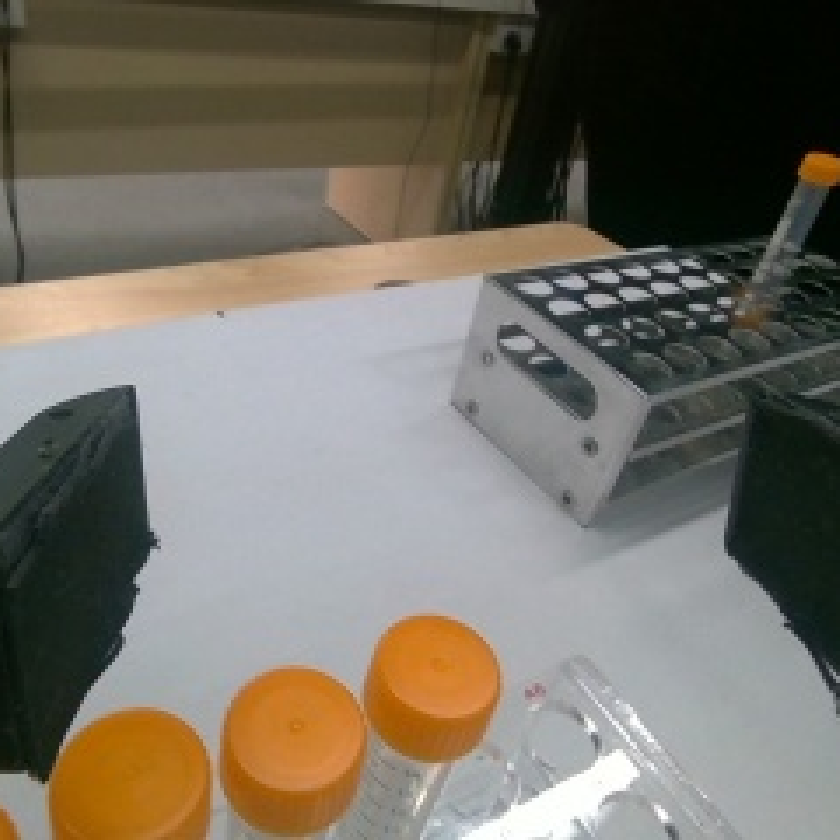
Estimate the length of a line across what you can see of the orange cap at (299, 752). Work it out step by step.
Real span: about 1.9 cm
Edge pixels: (222, 752), (362, 752)
Apparent span = 362 - 222 = 140 px
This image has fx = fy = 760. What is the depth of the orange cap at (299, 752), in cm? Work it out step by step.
Depth = focal length * real span / apparent span = 760 * 1.9 / 140 = 10.3 cm
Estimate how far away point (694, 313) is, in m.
0.356
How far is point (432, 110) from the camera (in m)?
1.772
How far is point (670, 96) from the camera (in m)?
1.326
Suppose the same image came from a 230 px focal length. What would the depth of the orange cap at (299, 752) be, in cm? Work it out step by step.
Depth = focal length * real span / apparent span = 230 * 1.9 / 140 = 3.1 cm
